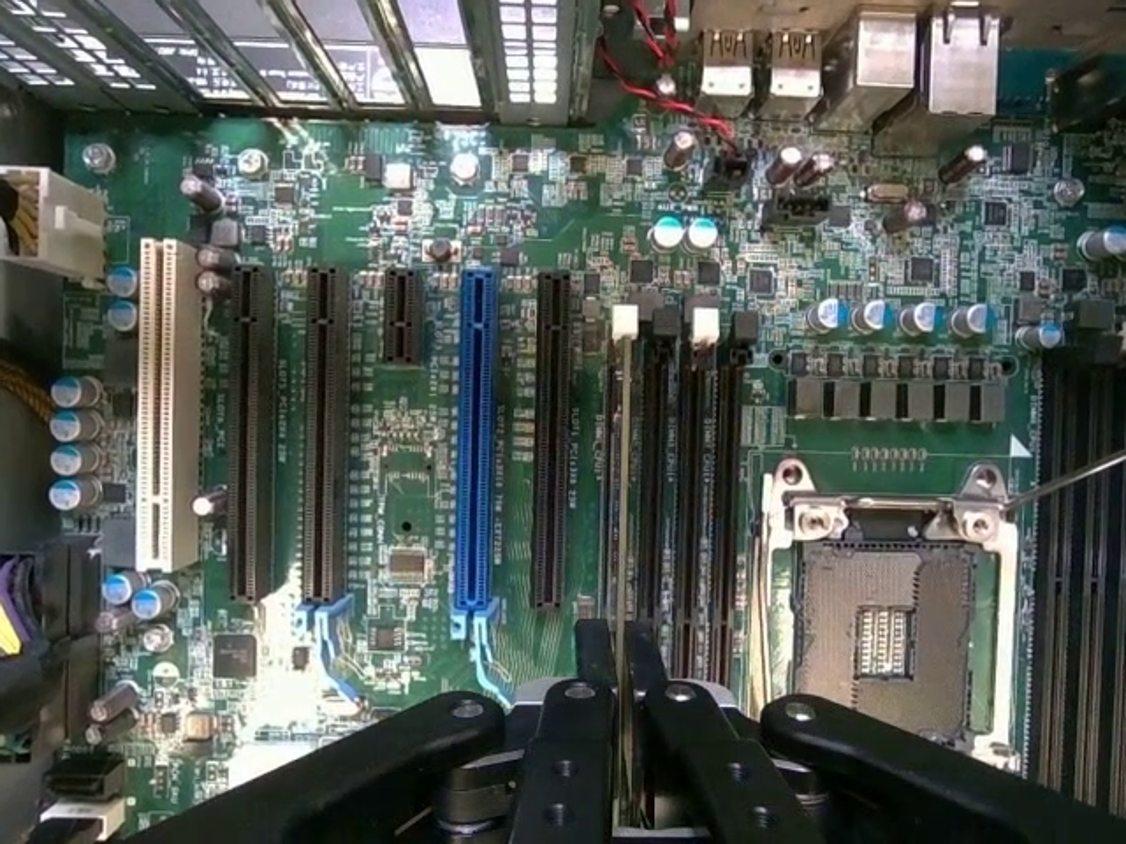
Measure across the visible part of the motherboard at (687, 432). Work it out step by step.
True size ≈ 27.1 cm
Opposite edges: (62, 475), (1038, 409)
Apparent size = √((1038 - 62)² + (475 - 409)²) = 978 px
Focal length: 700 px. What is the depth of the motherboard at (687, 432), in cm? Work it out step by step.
Depth = focal length · true size / apparent size = 700 · 27.1 / 978 = 19.4 cm
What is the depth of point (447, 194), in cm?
19.2
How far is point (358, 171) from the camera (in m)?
0.191
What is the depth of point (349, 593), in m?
0.193
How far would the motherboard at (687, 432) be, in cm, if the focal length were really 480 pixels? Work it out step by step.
Depth = focal length · true size / apparent size = 480 · 27.1 / 978 = 13.3 cm
